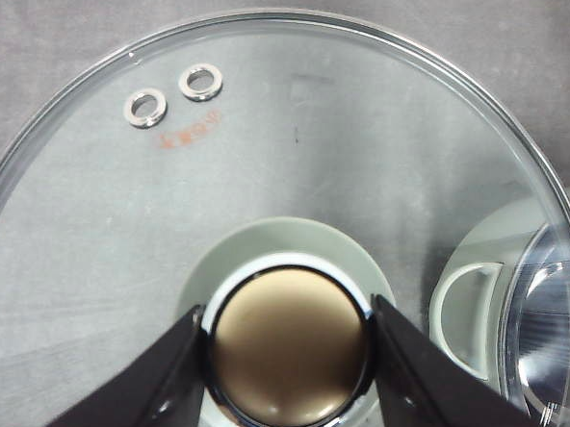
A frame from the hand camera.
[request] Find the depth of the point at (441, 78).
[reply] 16.9 centimeters
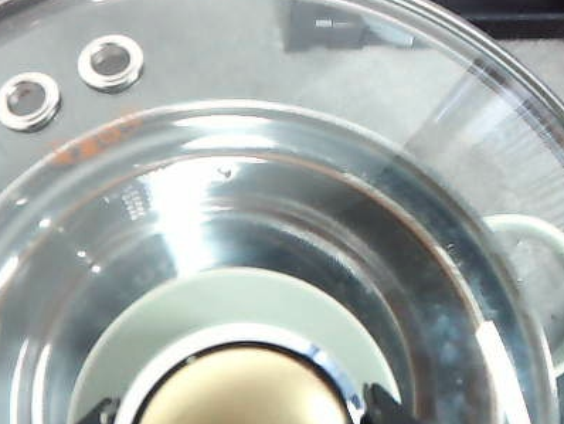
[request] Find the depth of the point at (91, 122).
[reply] 17.5 centimeters
